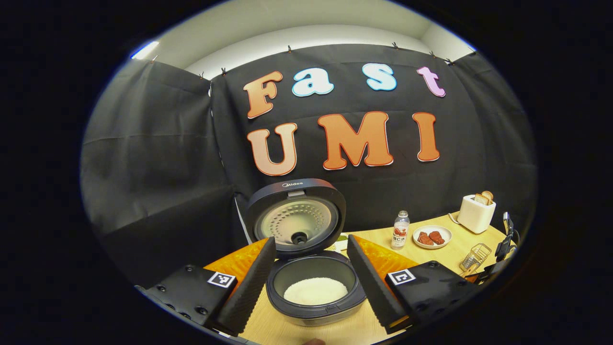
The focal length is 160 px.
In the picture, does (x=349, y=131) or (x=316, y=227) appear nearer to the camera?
(x=316, y=227)

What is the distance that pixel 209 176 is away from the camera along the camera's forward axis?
0.806 metres

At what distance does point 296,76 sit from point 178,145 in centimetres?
79.7

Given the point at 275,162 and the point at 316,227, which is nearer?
the point at 316,227

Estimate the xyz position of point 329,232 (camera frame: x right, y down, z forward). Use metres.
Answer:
(0.058, 0.168, 0.365)

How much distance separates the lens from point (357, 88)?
645 mm

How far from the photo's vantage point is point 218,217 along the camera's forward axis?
2.622 ft

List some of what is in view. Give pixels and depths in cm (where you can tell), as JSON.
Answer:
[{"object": "holder", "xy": [475, 257]}, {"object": "open cooker", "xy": [313, 287], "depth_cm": 32.2}]

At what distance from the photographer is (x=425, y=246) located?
0.417 m

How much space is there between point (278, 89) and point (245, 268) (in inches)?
37.43

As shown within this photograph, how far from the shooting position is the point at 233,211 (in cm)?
94.9

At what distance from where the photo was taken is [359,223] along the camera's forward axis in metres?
0.769

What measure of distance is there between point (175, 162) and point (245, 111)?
0.552 metres

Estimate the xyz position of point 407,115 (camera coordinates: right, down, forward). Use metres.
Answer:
(0.509, -0.337, 0.595)

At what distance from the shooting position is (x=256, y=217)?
0.286m

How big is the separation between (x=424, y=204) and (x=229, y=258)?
0.882m

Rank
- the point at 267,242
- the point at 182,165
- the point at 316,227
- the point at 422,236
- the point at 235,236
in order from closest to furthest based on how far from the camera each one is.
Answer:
the point at 267,242 → the point at 316,227 → the point at 422,236 → the point at 182,165 → the point at 235,236

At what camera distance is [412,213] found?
661mm
